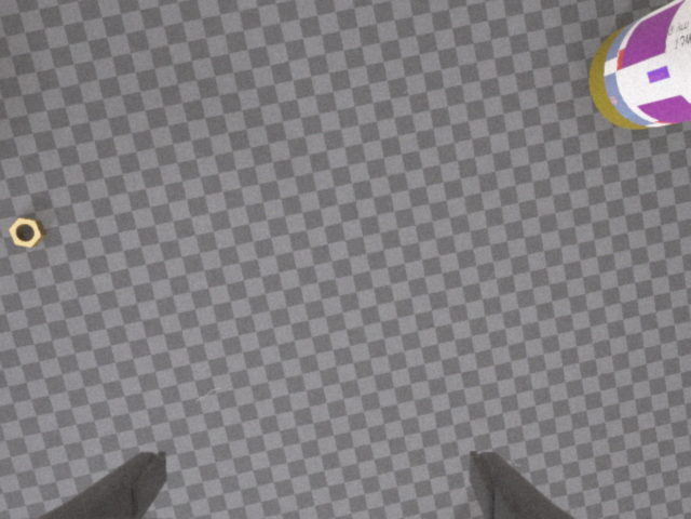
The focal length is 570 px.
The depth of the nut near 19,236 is 27.6 centimeters.
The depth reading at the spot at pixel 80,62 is 27.1 centimeters.
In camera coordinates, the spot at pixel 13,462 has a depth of 29.3 centimeters.
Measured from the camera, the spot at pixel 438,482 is 31.0 centimeters away.
